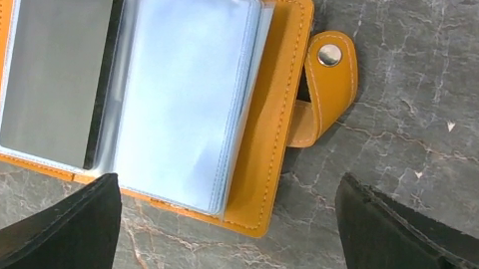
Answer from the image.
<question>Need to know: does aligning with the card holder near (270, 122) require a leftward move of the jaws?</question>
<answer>No.</answer>
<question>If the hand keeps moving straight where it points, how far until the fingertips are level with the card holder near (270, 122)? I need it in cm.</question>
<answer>3.5 centimetres.</answer>
